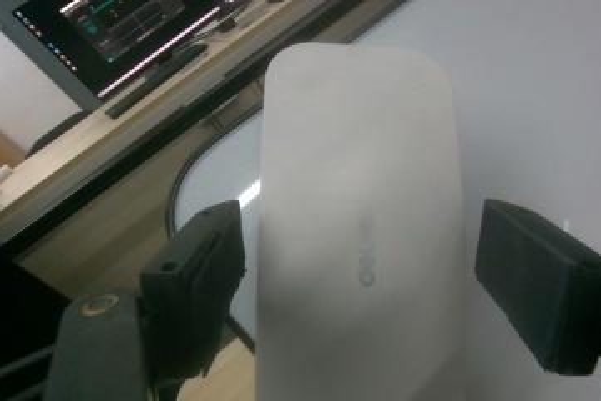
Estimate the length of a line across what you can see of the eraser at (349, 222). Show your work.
True size ≈ 5.3 cm
Edges: (259, 222), (463, 222)
Size in the image = 463 − 259 = 204 px
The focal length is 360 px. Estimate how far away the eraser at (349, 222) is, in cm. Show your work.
Depth = focal length × true size / size in the image = 360 × 5.3 / 204 = 9.4 cm
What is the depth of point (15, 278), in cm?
91.7
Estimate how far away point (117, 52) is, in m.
1.556
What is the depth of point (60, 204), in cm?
86.5
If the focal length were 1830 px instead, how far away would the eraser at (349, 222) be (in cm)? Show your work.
Depth = focal length × true size / size in the image = 1830 × 5.3 / 204 = 47.5 cm
